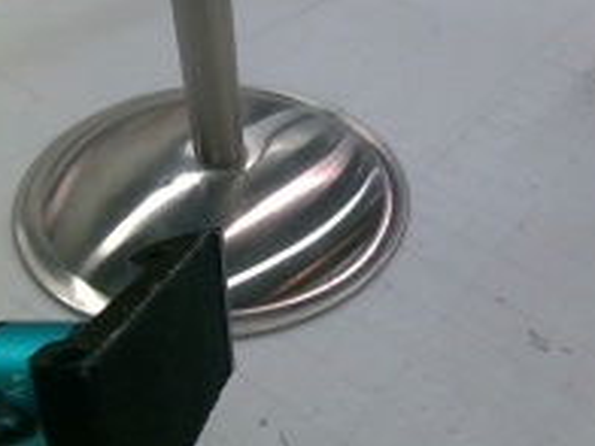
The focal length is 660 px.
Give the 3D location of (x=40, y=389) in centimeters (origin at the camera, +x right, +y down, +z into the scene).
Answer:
(-2.6, 1.7, 7.3)

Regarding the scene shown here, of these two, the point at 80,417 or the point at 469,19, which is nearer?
the point at 80,417

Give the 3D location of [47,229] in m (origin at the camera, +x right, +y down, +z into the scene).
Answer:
(-0.087, 0.002, 0.251)

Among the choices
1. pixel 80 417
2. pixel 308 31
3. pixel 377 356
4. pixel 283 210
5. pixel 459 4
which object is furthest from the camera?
pixel 459 4

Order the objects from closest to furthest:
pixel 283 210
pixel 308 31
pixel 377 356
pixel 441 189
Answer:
pixel 377 356, pixel 283 210, pixel 441 189, pixel 308 31

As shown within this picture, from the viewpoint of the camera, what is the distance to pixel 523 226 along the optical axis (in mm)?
259

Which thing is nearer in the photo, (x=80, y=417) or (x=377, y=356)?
(x=80, y=417)

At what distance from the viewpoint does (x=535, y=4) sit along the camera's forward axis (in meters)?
0.409

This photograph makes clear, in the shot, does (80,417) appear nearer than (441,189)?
Yes

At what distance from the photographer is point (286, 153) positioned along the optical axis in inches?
10.85

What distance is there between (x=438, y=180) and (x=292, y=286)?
0.292ft

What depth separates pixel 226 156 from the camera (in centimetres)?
25.5

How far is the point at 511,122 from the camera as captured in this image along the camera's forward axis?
1.026 ft

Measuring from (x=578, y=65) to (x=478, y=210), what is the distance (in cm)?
14.9

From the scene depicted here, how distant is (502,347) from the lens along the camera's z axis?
216mm

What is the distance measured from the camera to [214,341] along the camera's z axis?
10.0cm

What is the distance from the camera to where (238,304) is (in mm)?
225

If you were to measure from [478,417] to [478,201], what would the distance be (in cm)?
10.3

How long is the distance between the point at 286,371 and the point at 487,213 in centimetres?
11.0

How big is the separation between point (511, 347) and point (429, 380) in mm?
33

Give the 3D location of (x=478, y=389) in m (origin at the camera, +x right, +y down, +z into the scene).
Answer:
(0.058, 0.054, 0.204)

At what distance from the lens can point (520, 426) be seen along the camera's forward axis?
0.636ft

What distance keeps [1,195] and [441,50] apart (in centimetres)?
22.8
